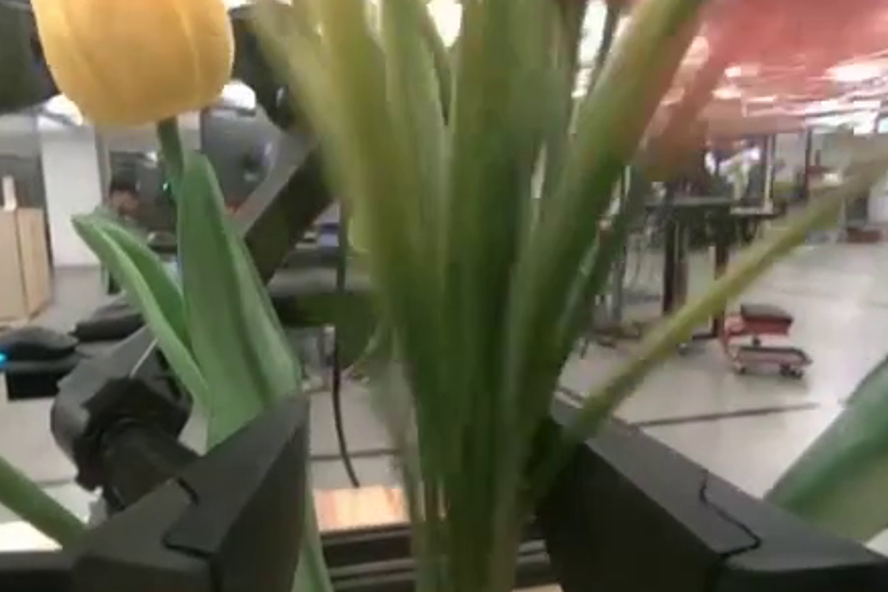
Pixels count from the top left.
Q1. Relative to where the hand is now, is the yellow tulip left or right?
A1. left

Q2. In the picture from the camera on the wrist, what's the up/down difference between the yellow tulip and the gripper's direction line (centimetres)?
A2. up: 6.3cm

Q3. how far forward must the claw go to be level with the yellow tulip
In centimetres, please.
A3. roughly 2.7cm

